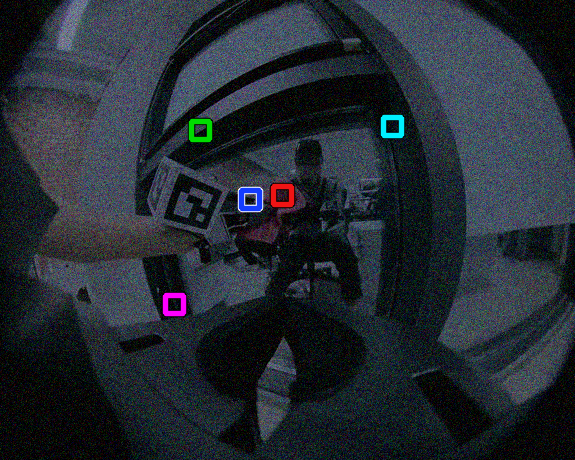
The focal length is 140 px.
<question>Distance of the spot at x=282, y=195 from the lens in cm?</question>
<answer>24 cm</answer>
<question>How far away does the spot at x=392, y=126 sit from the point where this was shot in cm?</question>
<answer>16 cm</answer>
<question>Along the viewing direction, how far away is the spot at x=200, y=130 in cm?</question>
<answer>24 cm</answer>
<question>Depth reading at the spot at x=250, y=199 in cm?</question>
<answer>25 cm</answer>
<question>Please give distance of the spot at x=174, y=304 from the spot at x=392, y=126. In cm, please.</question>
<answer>100 cm</answer>
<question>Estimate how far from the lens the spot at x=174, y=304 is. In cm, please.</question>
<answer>53 cm</answer>
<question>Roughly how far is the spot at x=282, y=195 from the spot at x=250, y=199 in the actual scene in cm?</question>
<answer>7 cm</answer>
